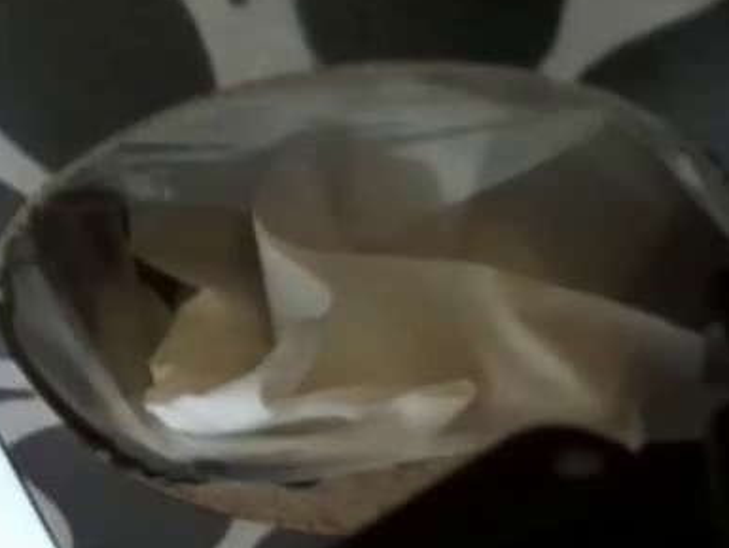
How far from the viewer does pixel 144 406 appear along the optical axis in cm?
17.2

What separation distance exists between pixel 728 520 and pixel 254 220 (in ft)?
0.228

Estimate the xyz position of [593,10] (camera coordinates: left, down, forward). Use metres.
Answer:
(-0.023, -0.026, 0.135)

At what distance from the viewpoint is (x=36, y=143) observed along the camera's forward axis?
0.523ft

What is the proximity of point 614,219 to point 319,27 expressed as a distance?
3.7 cm

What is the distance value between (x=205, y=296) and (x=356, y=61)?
35mm

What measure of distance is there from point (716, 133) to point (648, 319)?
22 mm

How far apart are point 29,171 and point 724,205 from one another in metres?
0.078

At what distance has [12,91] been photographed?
156 mm

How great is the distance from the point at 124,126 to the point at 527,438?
0.061 m

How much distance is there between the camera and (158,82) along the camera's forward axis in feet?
0.497

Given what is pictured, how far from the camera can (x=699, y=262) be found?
149 millimetres

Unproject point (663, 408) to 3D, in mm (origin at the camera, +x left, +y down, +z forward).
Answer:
(-33, 15, 153)

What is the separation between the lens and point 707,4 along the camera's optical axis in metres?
0.132

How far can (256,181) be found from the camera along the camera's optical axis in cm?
15.5

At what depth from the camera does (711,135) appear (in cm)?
14.0

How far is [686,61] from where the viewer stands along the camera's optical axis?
0.136 meters

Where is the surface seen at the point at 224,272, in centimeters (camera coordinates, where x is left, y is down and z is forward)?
(1.5, 0.0, 16.0)
